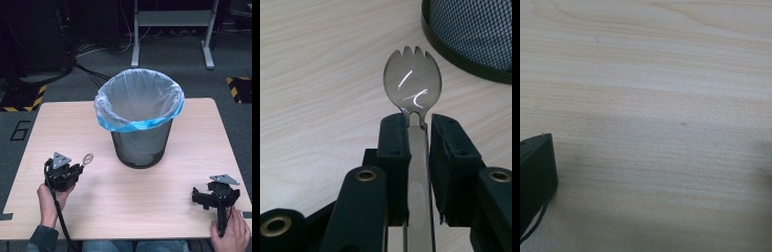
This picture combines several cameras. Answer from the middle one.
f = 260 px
Query: Distance of the point at column 491, row 219 from camera < 3.7 inches? (yes/no)
Result: Yes
Query: Tell me how far into the scene the metal spork at column 413, row 88 sits, measured from the camera. I need it in inches. Reply in plain English.
Result: About 4.8 inches from the camera.
Query: From the metal spork at column 413, row 88, how far is the point at column 339, row 209, in inches? Reply in plain English.
Result: Looks like 3.0 inches.
Query: how much deeper in the frame is the point at column 383, row 1 than the point at column 472, row 112
I need it in inches. Reply in plain English.
Result: About 3.8 inches.
Query: How far does the point at column 339, row 209 lie from the point of view of this shot, in inches? Reply in plain English.
Result: 2.3 inches or so.
Query: what depth is the point at column 468, row 182 at
I need it in inches. Reply in plain English.
Result: I'd estimate 3.1 inches.
Query: distance camera the point at column 283, row 35
I need it in inches. Reply in plain English.
Result: The camera is 11.2 inches from the point at column 283, row 35.
Query: How far is the point at column 468, row 182 away from the point at column 472, row 112, in inches? Reply in plain English.
Result: Around 6.3 inches.
